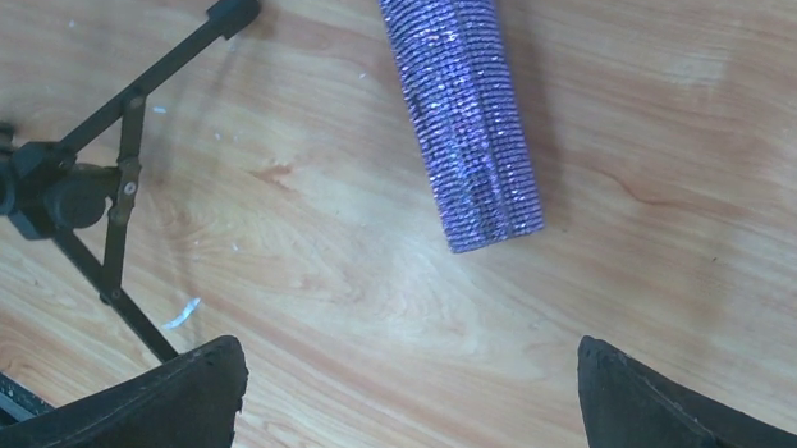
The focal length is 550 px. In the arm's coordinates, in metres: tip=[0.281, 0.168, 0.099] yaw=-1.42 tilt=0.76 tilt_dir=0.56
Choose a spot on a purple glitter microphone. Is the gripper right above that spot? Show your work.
Purple glitter microphone: pixel (438, 12)
Spot straight below the gripper: (489, 290)
Offset right in the image ≈ -0.007 m
Offset up in the image ≈ 0.099 m
Image right, in the arm's axes = (cos(yaw), sin(yaw)) = (cos(-1.42), sin(-1.42)) = (0.150, -0.989)
Image up, in the arm's axes = (-sin(yaw), cos(yaw)) = (0.989, 0.150)
Move = offset right * image right + offset up * image up = -0.007 * (0.150, -0.989) + 0.099 * (0.989, 0.150) = (0.097, 0.022) m
Target = tip + move = (0.281, 0.168) + (0.097, 0.022) = (0.378, 0.190) m
Length of the move = sqrt(0.097^2 + 0.022^2) = 0.099 m
Lined up (within 0.02 m)? 0.099 >= 0.02, so no
